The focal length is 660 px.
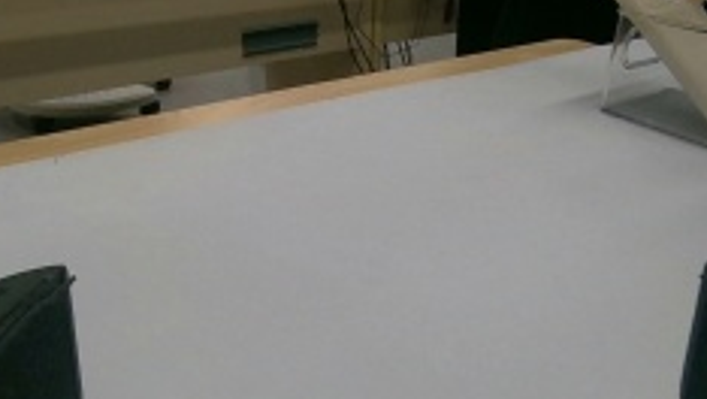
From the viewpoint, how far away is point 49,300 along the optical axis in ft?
0.262

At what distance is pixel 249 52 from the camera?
1.617m

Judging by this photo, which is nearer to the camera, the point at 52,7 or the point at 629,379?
the point at 629,379

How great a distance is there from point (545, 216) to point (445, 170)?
0.071 metres

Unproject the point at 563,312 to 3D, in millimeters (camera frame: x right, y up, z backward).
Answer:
(88, -48, -280)

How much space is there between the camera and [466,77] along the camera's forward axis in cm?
57.9

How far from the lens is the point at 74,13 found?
1356mm

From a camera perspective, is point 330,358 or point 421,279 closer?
point 330,358

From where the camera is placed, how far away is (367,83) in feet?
2.014

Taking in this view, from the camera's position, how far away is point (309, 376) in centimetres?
23.8

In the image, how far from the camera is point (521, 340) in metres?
0.262

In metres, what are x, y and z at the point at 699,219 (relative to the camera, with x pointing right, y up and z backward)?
(0.182, -0.011, -0.358)

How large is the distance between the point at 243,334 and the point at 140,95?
1.866 m

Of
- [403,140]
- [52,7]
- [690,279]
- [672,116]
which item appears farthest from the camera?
[52,7]

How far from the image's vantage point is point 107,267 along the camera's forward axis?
0.975 feet

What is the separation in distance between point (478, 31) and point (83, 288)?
4.960 ft

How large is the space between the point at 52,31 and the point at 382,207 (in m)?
1.226

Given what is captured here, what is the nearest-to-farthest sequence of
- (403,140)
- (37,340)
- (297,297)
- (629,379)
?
(37,340)
(629,379)
(297,297)
(403,140)

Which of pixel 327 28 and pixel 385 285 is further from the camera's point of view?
pixel 327 28

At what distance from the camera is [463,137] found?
0.456m

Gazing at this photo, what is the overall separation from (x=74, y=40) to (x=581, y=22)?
3.594ft

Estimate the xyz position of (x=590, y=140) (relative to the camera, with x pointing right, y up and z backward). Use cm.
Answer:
(15.9, 3.9, -45.7)

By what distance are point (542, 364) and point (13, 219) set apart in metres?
0.270
